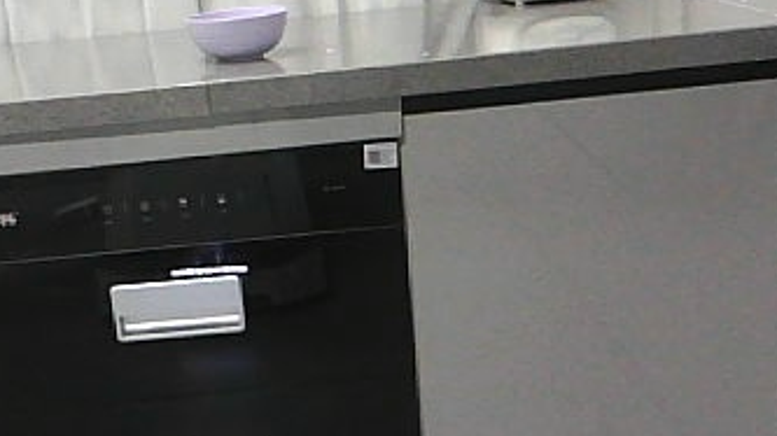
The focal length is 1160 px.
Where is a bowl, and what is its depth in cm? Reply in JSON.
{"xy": [248, 31], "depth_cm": 142.9}
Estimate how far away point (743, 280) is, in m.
1.414
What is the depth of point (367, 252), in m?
1.389
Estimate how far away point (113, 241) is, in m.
1.379
